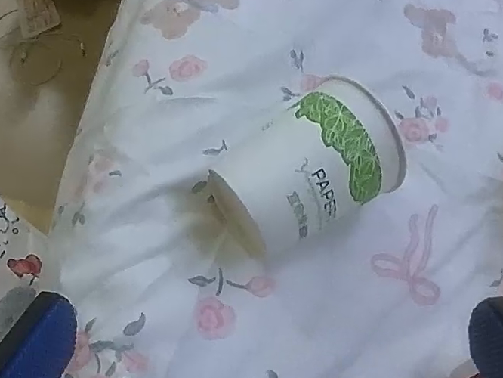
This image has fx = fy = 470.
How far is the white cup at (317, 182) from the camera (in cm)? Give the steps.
Actual span: about 5.7 cm
Edges: (275, 119), (341, 218)
Span in pixels = sqrt((341 - 275)^2 + (218 - 119)^2) = 119 px
Depth = focal length * actual span / span in pixels = 470 * 5.7 / 119 = 22.5 cm
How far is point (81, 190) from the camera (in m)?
0.237
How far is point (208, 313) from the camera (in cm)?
21.1
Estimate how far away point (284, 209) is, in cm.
20.5
